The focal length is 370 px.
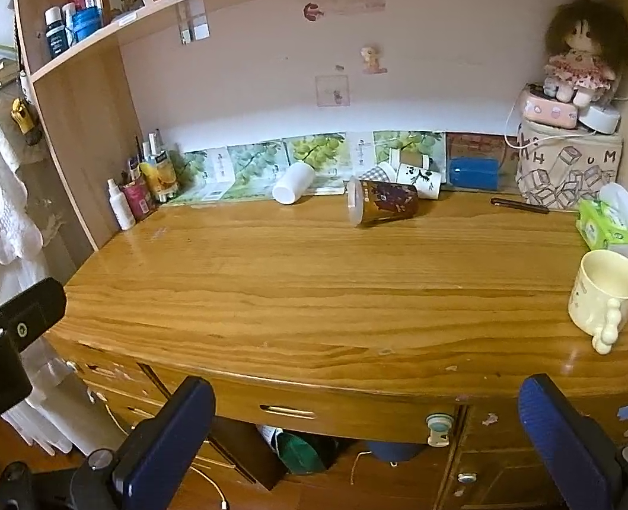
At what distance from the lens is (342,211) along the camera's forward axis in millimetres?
712

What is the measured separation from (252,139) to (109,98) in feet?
1.35

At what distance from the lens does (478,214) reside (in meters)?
0.63

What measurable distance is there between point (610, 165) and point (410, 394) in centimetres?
55.8

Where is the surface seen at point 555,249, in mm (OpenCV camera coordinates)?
(395, -13, 513)

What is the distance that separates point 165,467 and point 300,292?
1.534 feet

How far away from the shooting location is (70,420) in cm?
76.6

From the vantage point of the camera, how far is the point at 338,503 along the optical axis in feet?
2.90

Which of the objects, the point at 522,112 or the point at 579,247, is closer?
the point at 579,247

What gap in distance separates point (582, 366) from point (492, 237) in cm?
28.2

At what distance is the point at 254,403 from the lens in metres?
0.51

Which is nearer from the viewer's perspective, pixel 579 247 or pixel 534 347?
pixel 534 347

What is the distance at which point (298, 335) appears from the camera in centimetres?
47.8

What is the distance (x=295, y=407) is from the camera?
0.47 m

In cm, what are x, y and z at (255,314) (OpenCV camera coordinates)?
(-8.7, 8.5, 52.7)

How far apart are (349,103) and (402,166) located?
0.636 ft

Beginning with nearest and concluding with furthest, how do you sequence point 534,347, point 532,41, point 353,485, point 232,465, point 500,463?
1. point 534,347
2. point 500,463
3. point 532,41
4. point 232,465
5. point 353,485

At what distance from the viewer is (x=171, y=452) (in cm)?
8.2

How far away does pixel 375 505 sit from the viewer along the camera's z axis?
0.85m

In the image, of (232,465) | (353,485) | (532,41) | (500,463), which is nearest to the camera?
(500,463)

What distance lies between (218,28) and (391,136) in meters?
0.47

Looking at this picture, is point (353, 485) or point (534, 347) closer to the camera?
point (534, 347)

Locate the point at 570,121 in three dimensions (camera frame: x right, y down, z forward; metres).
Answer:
(0.455, -0.253, 0.517)
